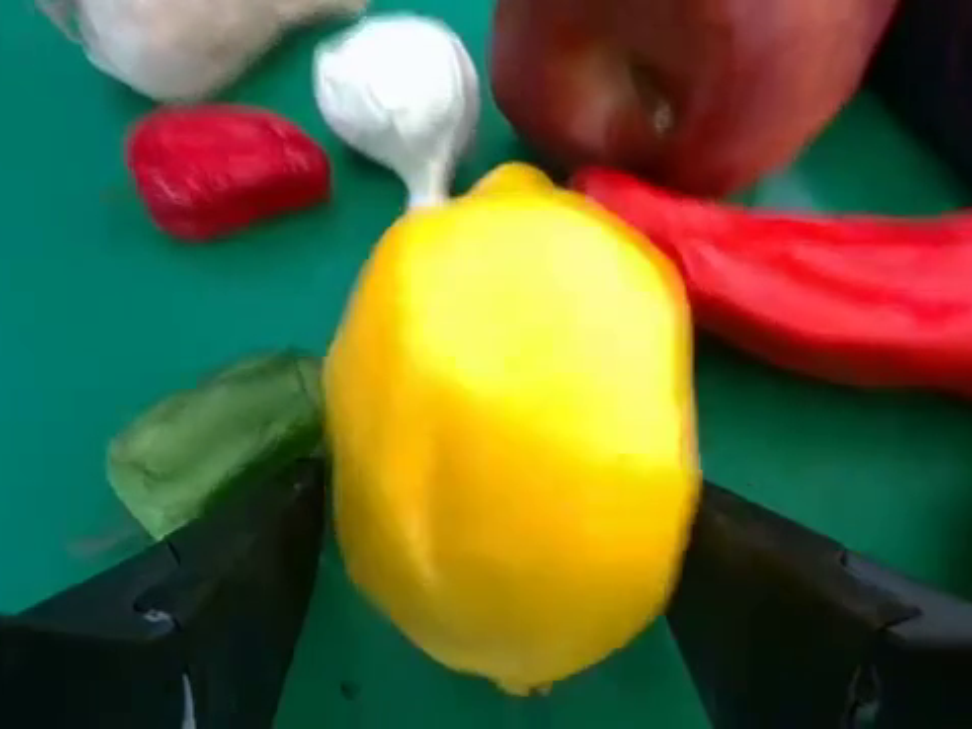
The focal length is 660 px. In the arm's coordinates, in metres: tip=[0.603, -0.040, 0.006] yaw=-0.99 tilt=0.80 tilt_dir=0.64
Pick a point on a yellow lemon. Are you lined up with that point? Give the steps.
Yellow lemon: at (509, 414)
Going straight down, the gripper lands at: (489, 486)
Gap right in the image ≈ 0.002 m
Gap up in the image ≈ 0.000 m
Image right, in the arm's axes = (cos(yaw), sin(yaw)) = (cos(-0.99), sin(-0.99)) = (0.549, -0.836)
Image up, in the arm's axes = (-sin(yaw), cos(yaw)) = (0.836, 0.549)
Move = gap right × image right + gap up × image up = 0.002 × (0.549, -0.836) + 0.000 × (0.836, 0.549) = (0.001, -0.002) m
Goal = tip + move = (0.603, -0.040) + (0.001, -0.002) = (0.604, -0.042) m
Distance to move = √(0.001² + (-0.002)²) = 0.002 m
Lined up (within 0.02 m)? 0.002 < 0.02, so yes
